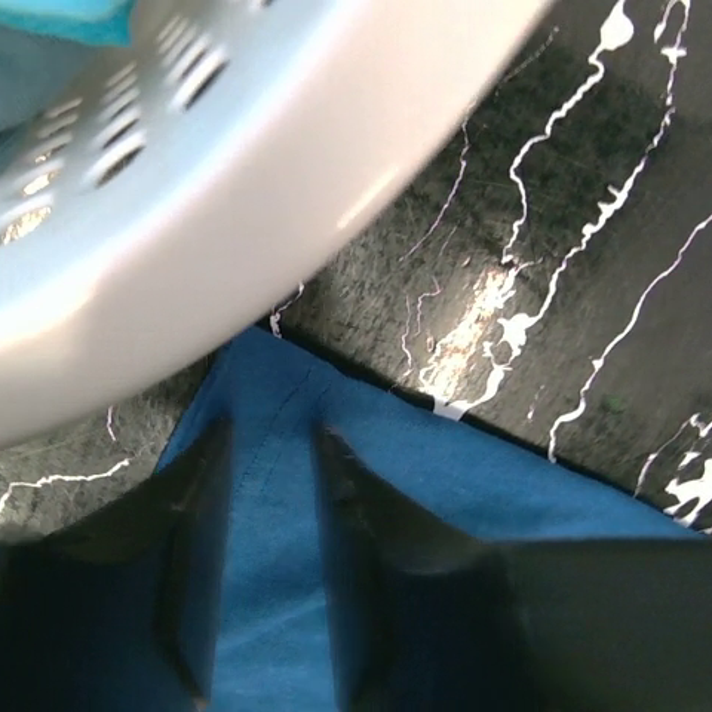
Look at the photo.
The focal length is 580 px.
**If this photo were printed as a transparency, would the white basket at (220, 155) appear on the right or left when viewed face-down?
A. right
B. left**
A.

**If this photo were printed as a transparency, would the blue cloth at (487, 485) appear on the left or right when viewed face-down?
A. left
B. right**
A.

